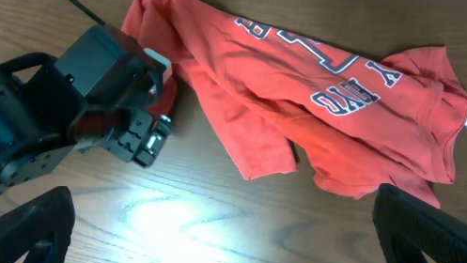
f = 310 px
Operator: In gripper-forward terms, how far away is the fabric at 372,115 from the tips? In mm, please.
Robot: 269 millimeters
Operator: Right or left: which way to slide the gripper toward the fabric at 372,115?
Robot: right
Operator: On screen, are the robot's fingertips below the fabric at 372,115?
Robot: yes
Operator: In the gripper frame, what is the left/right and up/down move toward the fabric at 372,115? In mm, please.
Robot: right by 189 millimeters, down by 107 millimeters
